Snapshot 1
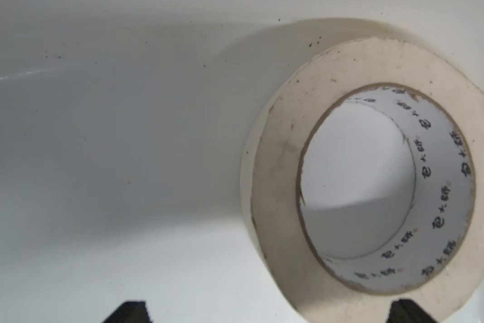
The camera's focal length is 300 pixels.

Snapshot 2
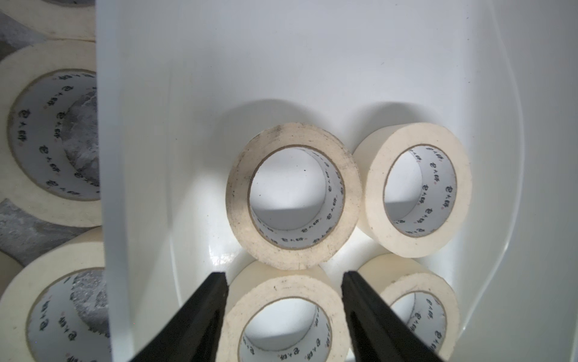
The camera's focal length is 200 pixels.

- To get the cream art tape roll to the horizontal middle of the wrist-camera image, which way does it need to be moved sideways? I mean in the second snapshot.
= left
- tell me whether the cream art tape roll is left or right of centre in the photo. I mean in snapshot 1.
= right
